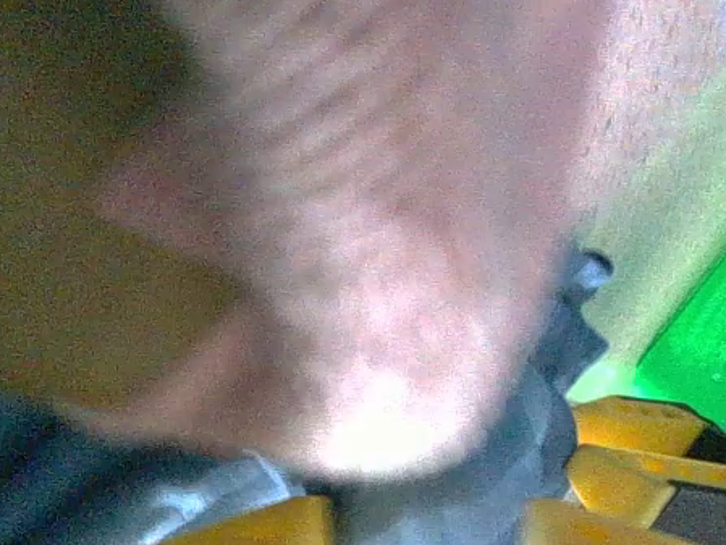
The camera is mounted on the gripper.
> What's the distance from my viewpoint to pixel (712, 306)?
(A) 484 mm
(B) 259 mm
A
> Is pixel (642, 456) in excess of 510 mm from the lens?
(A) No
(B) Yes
A
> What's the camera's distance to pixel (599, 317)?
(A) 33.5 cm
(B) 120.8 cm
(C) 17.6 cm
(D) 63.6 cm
A
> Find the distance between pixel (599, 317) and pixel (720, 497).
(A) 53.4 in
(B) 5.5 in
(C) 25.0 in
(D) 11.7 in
B
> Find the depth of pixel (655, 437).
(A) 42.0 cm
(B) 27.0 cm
B
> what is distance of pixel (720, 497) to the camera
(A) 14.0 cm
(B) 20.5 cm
B
